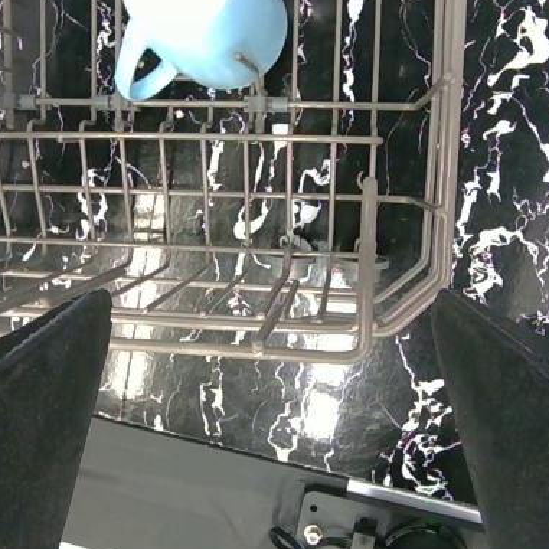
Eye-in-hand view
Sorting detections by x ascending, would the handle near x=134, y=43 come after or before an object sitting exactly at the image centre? before
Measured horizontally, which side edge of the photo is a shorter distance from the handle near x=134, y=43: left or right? left
